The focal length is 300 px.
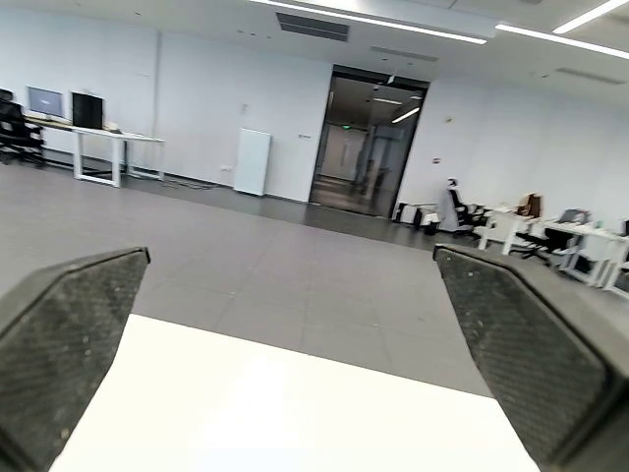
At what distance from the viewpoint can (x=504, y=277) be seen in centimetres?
6.6

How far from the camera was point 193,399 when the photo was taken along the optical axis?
1.076 feet

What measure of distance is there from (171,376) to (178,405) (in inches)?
1.78

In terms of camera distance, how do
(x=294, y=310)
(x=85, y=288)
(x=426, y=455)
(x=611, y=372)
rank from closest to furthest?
(x=611, y=372) → (x=85, y=288) → (x=426, y=455) → (x=294, y=310)

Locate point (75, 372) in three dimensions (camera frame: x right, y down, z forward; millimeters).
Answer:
(-50, 27, 63)

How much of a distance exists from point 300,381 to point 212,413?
11.2cm

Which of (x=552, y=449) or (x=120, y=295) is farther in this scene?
(x=120, y=295)

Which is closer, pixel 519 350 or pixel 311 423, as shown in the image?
pixel 519 350

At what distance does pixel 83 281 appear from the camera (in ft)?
0.220

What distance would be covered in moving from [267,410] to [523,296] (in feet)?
1.098

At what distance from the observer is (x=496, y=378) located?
6.8cm

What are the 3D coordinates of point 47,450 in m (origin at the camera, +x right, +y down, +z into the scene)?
(-0.046, 0.036, 0.051)

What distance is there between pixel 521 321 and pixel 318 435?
1.039 feet

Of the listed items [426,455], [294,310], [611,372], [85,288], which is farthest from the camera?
[294,310]

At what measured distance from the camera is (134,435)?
0.277 metres

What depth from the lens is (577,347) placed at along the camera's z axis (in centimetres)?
4.9

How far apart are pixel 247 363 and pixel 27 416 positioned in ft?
1.222

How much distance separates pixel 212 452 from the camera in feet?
0.905

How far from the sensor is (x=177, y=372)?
1.179ft

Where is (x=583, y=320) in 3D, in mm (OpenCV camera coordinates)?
(48, 13, 52)

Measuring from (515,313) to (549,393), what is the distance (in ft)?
0.050

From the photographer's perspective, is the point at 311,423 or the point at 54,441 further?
the point at 311,423

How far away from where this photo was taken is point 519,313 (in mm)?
61
